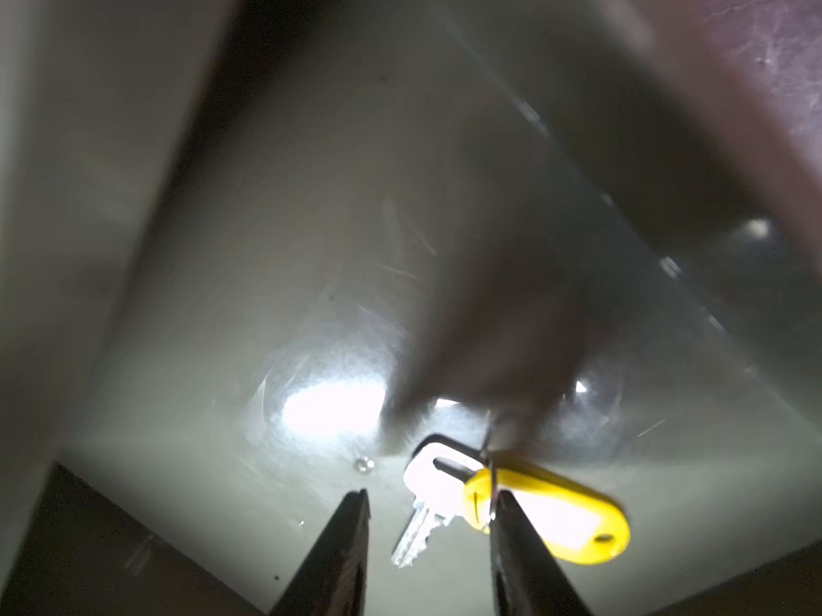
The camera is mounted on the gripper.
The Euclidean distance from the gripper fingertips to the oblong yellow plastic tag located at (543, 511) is 3.4 cm.
